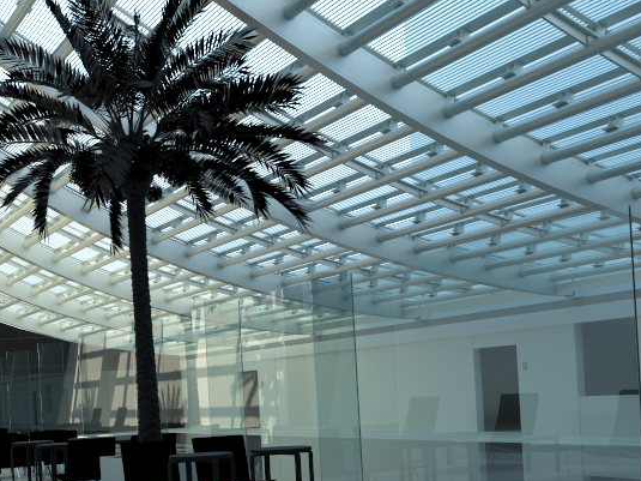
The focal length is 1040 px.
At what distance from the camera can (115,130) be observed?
12.6 metres

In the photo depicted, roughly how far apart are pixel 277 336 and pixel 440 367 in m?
3.34

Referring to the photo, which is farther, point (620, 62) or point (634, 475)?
point (620, 62)

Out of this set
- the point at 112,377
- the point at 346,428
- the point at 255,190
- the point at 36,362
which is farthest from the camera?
the point at 36,362

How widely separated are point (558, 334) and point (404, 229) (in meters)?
13.0

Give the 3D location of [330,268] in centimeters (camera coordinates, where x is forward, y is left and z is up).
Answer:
(2602, -22, -70)

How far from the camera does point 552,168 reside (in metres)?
17.0

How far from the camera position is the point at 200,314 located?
15.0m

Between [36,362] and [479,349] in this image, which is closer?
[479,349]

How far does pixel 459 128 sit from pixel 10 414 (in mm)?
12768

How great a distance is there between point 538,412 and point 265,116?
34.0 feet

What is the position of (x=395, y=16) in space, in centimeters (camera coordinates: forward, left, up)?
(1409, -94, 284)

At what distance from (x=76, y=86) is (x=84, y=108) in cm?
789

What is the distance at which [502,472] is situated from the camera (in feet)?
30.2

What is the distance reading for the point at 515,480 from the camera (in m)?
9.06

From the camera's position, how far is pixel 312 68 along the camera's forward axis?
1596cm

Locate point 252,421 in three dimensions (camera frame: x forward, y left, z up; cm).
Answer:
(1351, 89, -236)

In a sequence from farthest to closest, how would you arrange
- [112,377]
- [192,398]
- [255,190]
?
1. [112,377]
2. [192,398]
3. [255,190]

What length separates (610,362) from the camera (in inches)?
323

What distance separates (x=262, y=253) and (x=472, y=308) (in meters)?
15.7

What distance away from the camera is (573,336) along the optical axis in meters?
8.56

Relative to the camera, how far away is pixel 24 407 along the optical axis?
23342 mm

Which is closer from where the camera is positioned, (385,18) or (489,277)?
(489,277)
